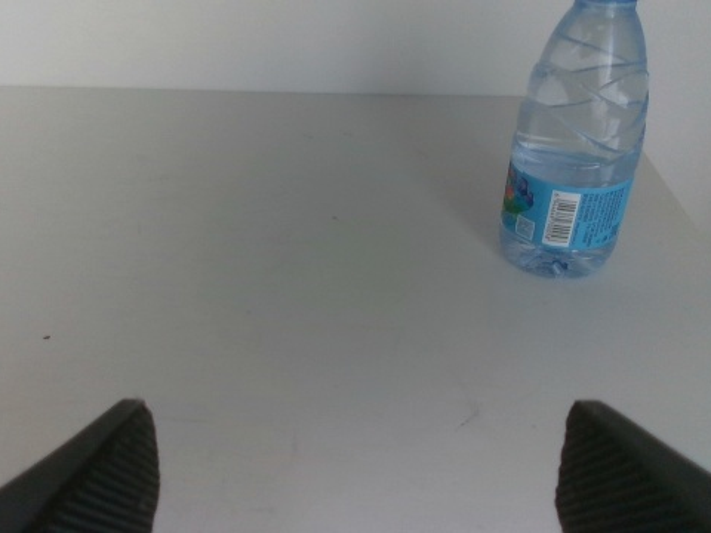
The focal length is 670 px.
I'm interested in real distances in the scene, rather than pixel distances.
**Question:** Find the distance between the spot at pixel [493, 209] and the spot at pixel [70, 388].
**Answer:** approximately 296 mm

**Question:** What depth does the camera see the spot at pixel [695, 138] at?
**Answer:** approximately 636 mm

**Question:** Determine whether the spot at pixel [276, 92] or the spot at pixel [70, 388] is closer to the camera.
**Answer:** the spot at pixel [70, 388]

**Question:** depth from camera for the spot at pixel [332, 316]
**Answer:** approximately 374 mm

**Question:** Estimate the camera's range to the spot at pixel [299, 94].
**Answer:** approximately 632 mm

**Question:** How far from the camera would you say the spot at pixel [134, 450] is?
**Answer:** approximately 103 mm

**Question:** Can you measure the spot at pixel [276, 92] to the spot at pixel [695, 138]?
**Answer:** approximately 391 mm

